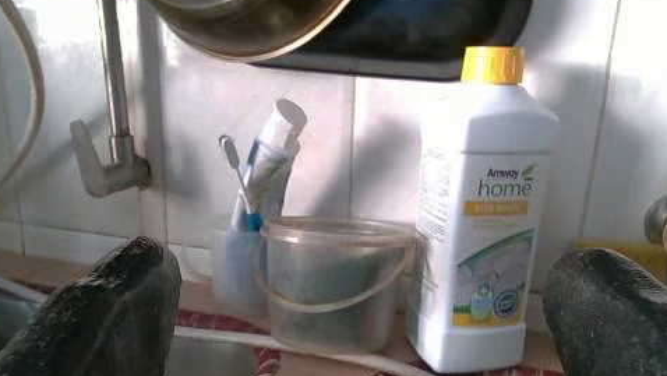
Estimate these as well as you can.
Q: Is the white bottle slimmer than 20 cm?
[A] No
[B] Yes
A: [B]
Q: Which lateral direction should the white bottle be displaced in so that it is horizontally centred in the frame, the camera remaining stationary?
[A] right
[B] left
A: [B]
